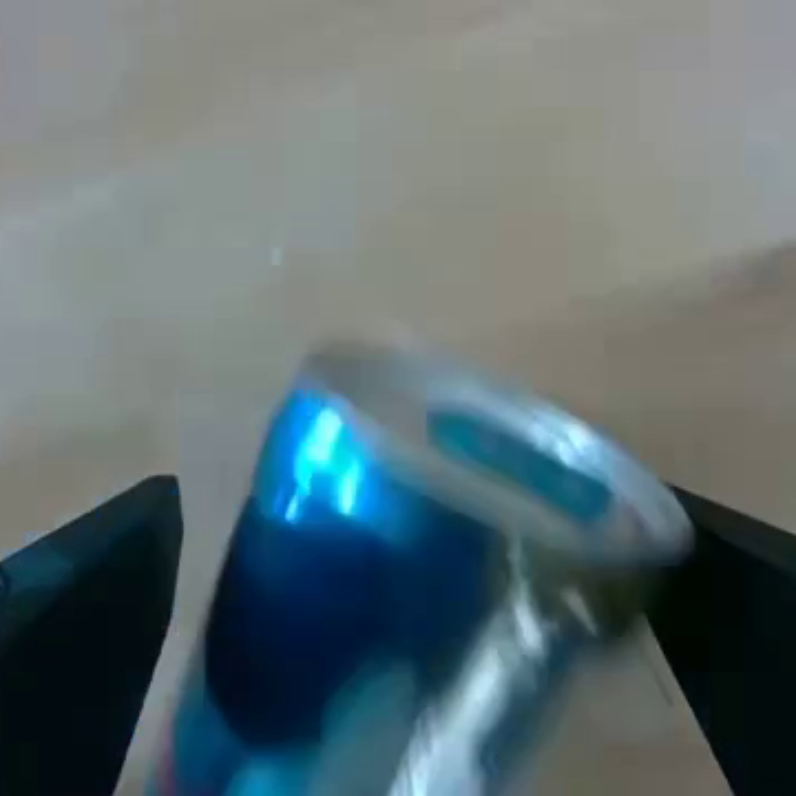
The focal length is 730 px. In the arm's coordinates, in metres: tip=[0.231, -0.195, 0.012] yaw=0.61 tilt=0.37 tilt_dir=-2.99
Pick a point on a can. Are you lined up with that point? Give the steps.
Can: at (401, 578)
Going straight down, the gripper lands at: (423, 517)
Gap right in the image ≈ 0.003 m
Gap up in the image ≈ 0.003 m
Image right, in the arm's axes = (cos(yaw), sin(yaw)) = (cos(0.61), sin(0.61)) = (0.820, 0.573)
Image up, in the arm's axes = (-sin(yaw), cos(yaw)) = (-0.573, 0.820)
Move = gap right × image right + gap up × image up = 0.003 × (0.820, 0.573) + 0.003 × (-0.573, 0.820) = (0.001, 0.004) m
Target = tip + move = (0.231, -0.195) + (0.001, 0.004) = (0.232, -0.191) m
Distance to move = √(0.001² + 0.004²) = 0.004 m
Lined up (within 0.02 m)? 0.004 < 0.02, so yes
